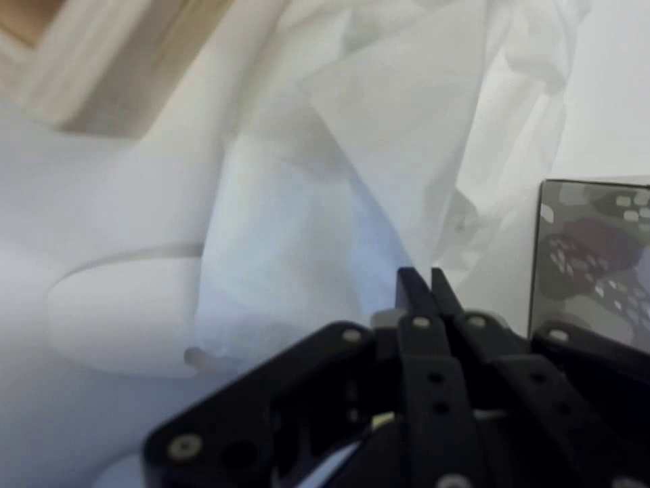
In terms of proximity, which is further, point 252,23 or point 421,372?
point 252,23

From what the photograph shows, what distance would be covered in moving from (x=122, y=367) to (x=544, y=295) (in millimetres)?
219

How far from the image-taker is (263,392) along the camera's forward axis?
0.10 meters

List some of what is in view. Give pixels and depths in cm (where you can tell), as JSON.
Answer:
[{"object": "patterned tissue box", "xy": [636, 272], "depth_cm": 21.4}, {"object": "wooden shape sorter", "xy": [80, 64], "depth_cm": 8.1}, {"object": "crumpled white tissue", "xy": [385, 129]}]

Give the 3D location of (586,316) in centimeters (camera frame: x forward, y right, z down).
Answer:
(24.4, 12.9, 3.6)

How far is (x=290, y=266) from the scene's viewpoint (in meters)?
0.20

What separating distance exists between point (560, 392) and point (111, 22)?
0.10 meters

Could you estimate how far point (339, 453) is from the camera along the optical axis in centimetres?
11.6

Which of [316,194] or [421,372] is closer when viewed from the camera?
[421,372]

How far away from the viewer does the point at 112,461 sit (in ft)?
0.78

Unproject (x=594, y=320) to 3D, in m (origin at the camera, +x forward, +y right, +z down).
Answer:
(0.238, 0.130, 0.037)

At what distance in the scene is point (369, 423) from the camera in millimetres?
125

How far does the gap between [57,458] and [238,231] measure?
14.0cm

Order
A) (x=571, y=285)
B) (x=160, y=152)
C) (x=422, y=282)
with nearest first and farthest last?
(x=422, y=282) → (x=160, y=152) → (x=571, y=285)

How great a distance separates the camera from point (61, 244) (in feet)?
0.70

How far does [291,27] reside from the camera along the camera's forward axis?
20.4 centimetres

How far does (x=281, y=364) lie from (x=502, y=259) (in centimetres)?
19.7

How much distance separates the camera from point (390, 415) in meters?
0.13
